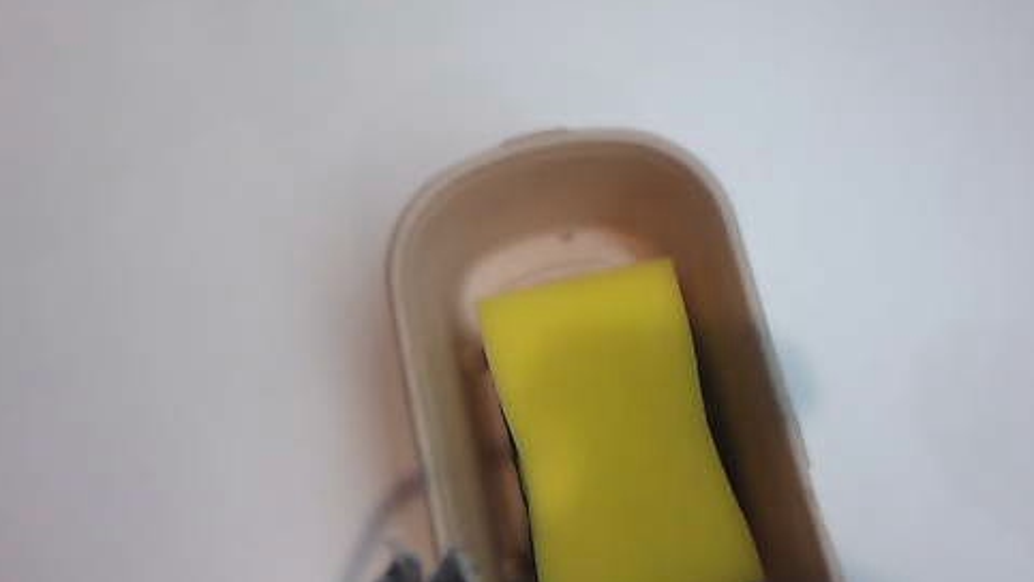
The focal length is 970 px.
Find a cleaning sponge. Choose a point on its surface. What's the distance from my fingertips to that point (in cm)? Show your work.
Where the fingertips would meet: at (420, 574), depth: about 9.6 cm
Cleaning sponge: at (639, 525), depth: about 29.8 cm
Ahead = object depth - fingertip depth = 29.8 - 9.6 = 20.2 cm
Right of the fingertips: about 4.8 cm
Down from the fingertips: about 6.3 cm
Total distance = sqrt(ahead^2 + right^2 + down^2) = sqrt(20.2^2 + 4.8^2 + 6.3^2) = 21.7 cm
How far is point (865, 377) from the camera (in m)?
0.34
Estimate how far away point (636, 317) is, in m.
0.32
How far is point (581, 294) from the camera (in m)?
0.32
